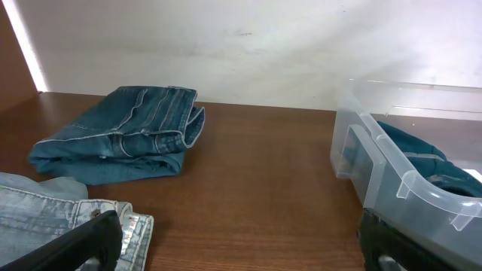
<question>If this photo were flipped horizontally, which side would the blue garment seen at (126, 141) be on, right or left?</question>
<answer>right</answer>
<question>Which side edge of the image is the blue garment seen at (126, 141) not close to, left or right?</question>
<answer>right</answer>
